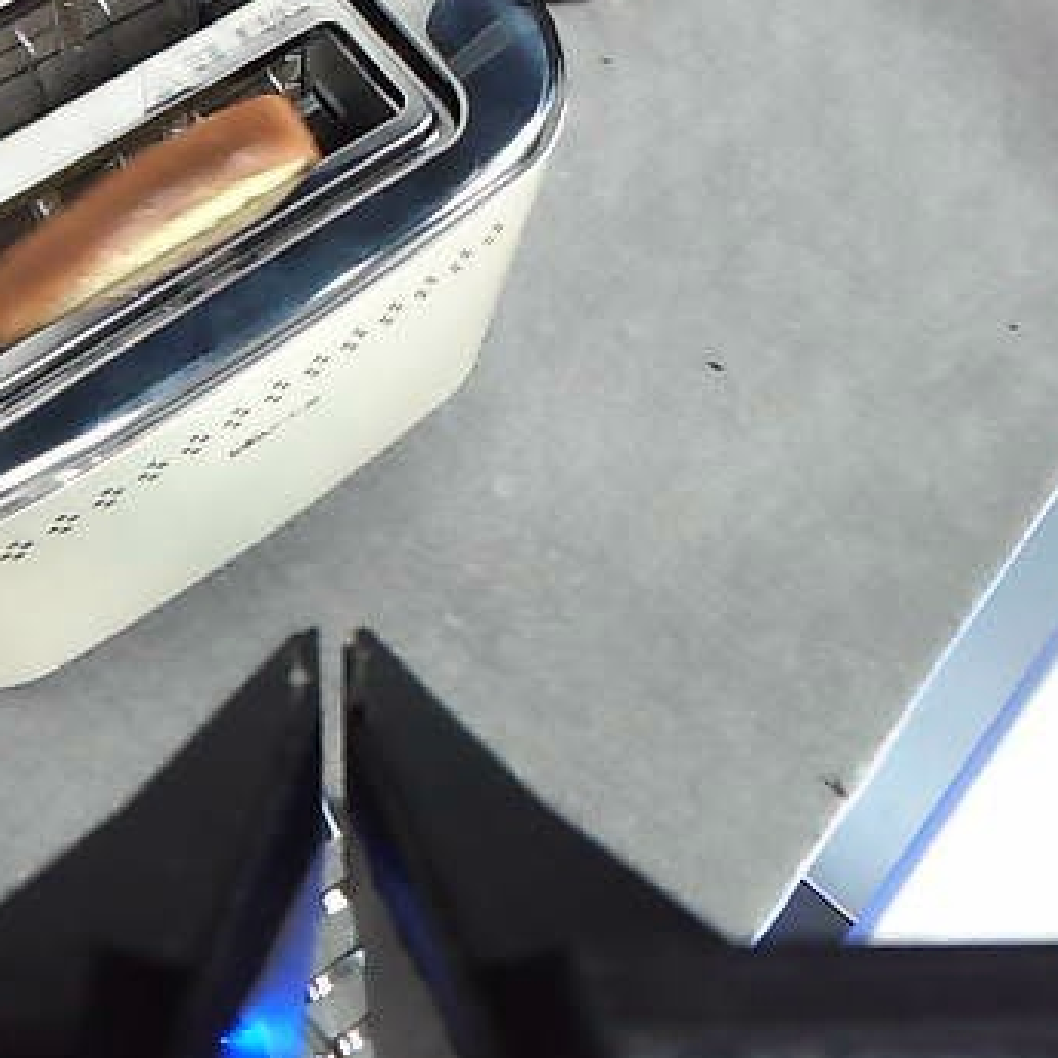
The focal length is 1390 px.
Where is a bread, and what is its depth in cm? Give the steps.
Position in the image: (210, 179)
Edges: (104, 173), (165, 272)
Size in pixels = sqrt((165 - 104)**2 + (272 - 173)**2) = 116 px
Real size ~ 2.9 cm
Depth = focal length * real size / size in pixels = 1390 * 2.9 / 116 = 34.8 cm
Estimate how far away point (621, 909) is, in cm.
8.1
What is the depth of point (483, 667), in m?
0.497
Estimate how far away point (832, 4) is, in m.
0.627
